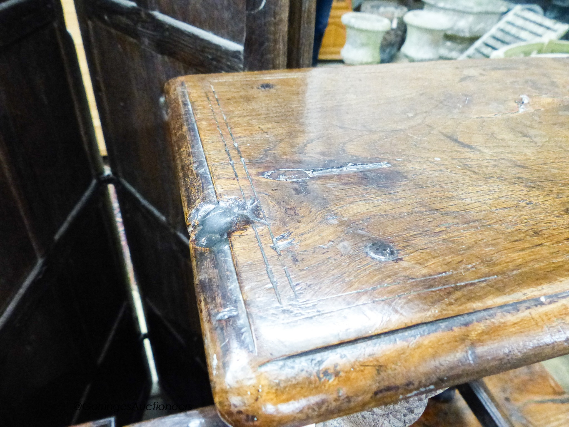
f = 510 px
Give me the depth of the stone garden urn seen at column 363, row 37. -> ~11.3 feet
